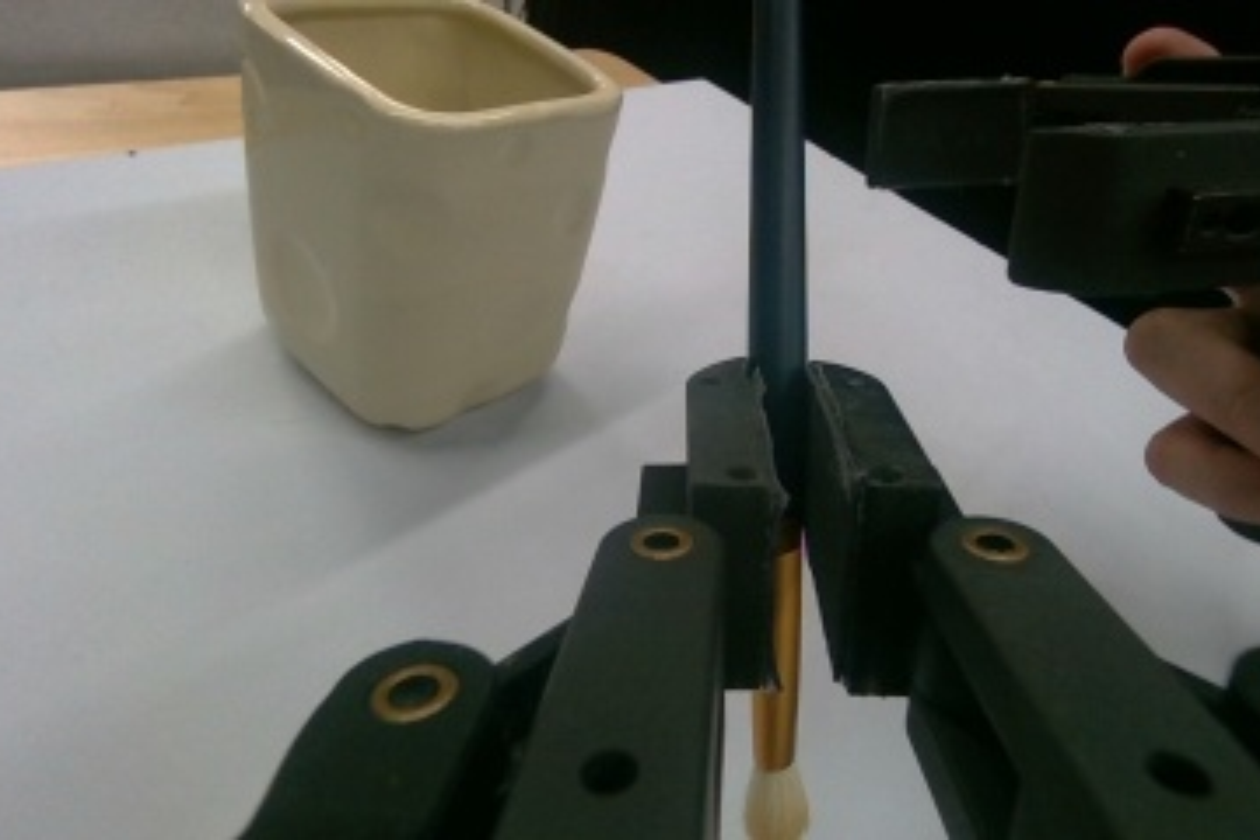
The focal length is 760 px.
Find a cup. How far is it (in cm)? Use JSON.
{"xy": [432, 120], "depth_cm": 17.4}
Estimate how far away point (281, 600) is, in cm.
19.4
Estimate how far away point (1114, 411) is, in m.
0.398
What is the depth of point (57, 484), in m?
0.198
